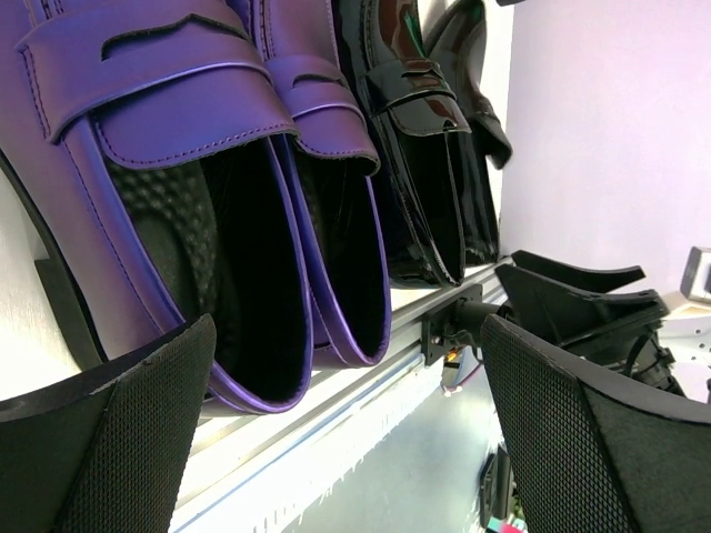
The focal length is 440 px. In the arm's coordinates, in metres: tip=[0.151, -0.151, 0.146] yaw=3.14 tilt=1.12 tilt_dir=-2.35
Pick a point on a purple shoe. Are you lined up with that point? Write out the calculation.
Purple shoe: at (127, 130)
Where the gripper would land if lowered vertically: (170, 285)
Offset right in the image ≈ -0.035 m
Offset up in the image ≈ 0.064 m
Image right, in the arm's axes = (cos(yaw), sin(yaw)) = (cos(3.14), sin(3.14)) = (-1.000, 0.002)
Image up, in the arm's axes = (-sin(yaw), cos(yaw)) = (-0.002, -1.000)
Move = offset right × image right + offset up × image up = -0.035 × (-1.000, 0.002) + 0.064 × (-0.002, -1.000) = (0.035, -0.064) m
Target = tip + move = (0.151, -0.151) + (0.035, -0.064) = (0.186, -0.215) m
Distance to move = √(0.035² + (-0.064)²) = 0.073 m
Lined up (within 0.02 m)? 0.073 ≥ 0.02, so no
